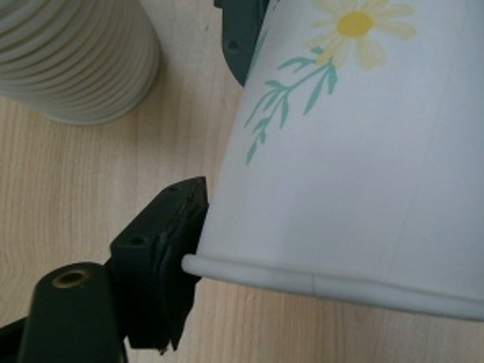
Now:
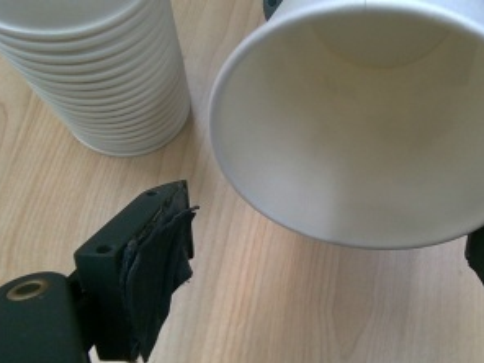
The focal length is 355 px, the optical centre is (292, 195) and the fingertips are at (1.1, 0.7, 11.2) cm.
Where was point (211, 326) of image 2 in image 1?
[219, 301]
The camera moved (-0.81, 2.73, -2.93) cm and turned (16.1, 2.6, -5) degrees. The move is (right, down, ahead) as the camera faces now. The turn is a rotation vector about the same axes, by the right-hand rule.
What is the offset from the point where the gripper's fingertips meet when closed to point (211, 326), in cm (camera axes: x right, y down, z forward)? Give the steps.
Match in image 1: (219, 301)
Lens distortion: small
Corrected for the turn = (219, 301) rotated by (-16.1, -2.6, 5) degrees = (176, 416)
Shift in y = 416 - 326 = 90 px
Pixels from centre = 416 - 195 = 221 px
Depth = (focal length · move down - pixels from centre · move ahead) / shift = (355 · 2.73 - 221 · (-2.93)) / 90 = (969.15 - (-647.53)) / 90 = 1616.68 / 90 = 18.0 cm
Right of the camera = (x - centre x) · depth / focal length = (211 - 292) · 18.0 / 355 = -4.1 cm
Down from the camera = (y - centre y) · depth / focal length = (326 - 195) · 18.0 / 355 = 6.6 cm
From the fingertips = (right, down, depth) - fingertips = (-4.1, 6.6, 18.0) - (1.1, 0.7, 11.2) = (-5.2, 5.9, 6.8) cm
Between the fingers? no
